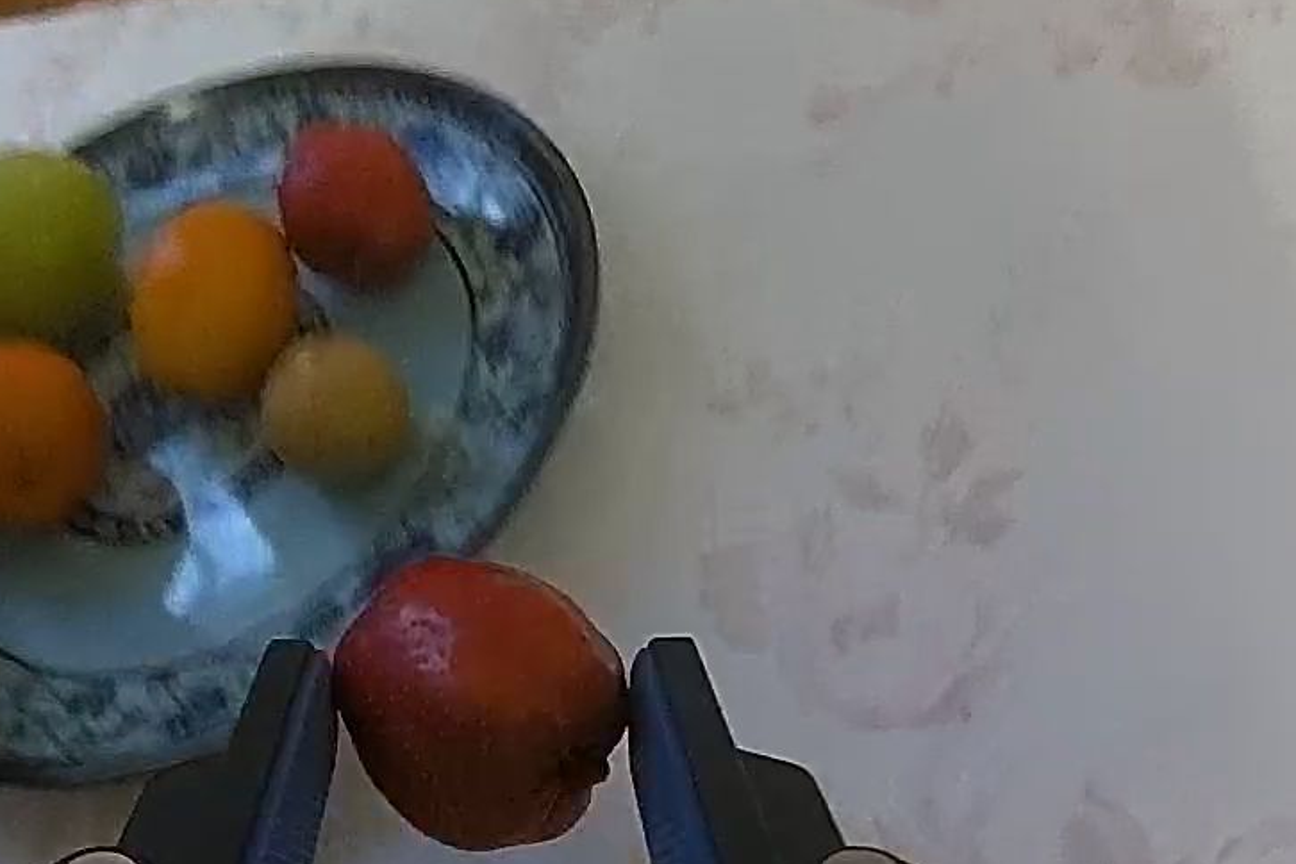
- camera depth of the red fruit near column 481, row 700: 112 mm.
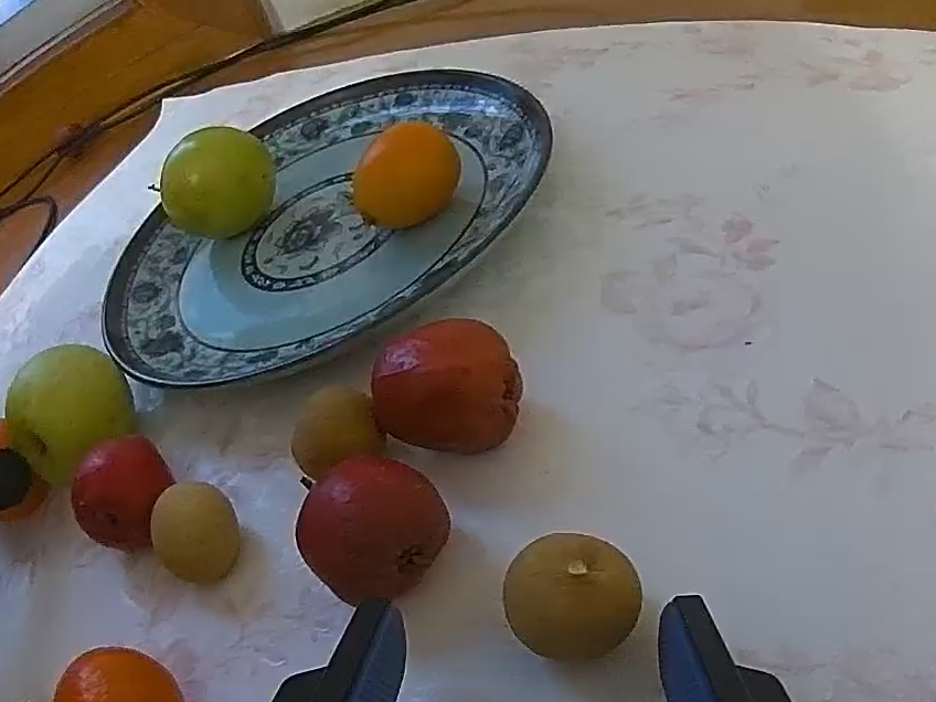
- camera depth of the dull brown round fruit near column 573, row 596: 118 mm.
